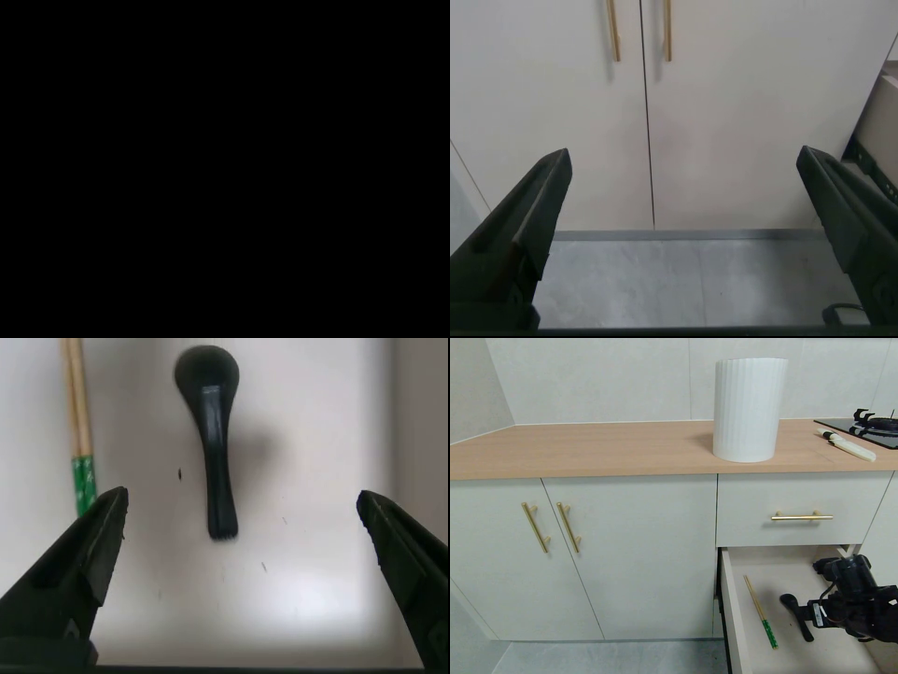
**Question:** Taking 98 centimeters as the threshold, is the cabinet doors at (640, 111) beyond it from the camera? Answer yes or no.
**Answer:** no

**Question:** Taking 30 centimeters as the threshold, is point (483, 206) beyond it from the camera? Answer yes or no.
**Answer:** yes

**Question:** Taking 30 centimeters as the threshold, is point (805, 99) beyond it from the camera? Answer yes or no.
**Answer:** yes

